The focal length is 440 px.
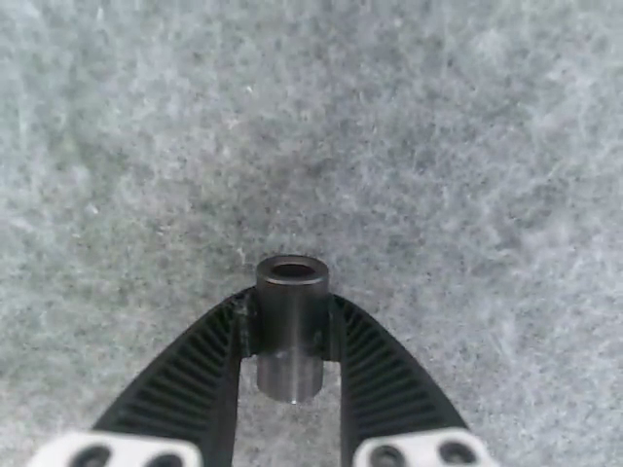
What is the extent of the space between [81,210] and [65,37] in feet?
0.151

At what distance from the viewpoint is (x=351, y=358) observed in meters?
0.100

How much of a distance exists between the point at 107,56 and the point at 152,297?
0.220ft

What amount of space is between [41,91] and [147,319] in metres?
0.069

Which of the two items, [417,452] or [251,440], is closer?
[417,452]

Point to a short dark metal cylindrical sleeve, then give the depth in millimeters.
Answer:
(290, 337), 112 millimeters

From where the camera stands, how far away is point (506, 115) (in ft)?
0.386

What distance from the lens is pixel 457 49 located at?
0.375ft

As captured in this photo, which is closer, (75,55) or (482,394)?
(75,55)

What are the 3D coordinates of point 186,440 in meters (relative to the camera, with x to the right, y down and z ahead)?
(-0.024, 0.037, 0.078)

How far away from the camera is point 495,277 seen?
0.419ft

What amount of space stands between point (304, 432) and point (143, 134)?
10.1 centimetres

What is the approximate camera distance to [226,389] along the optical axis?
0.092m

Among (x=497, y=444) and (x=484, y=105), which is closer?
(x=484, y=105)

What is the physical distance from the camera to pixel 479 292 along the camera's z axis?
129 mm

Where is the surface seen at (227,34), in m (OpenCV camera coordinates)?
(-0.024, -0.052, 0.114)

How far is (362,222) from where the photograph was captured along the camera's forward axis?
0.125m

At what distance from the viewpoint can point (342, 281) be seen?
129 millimetres
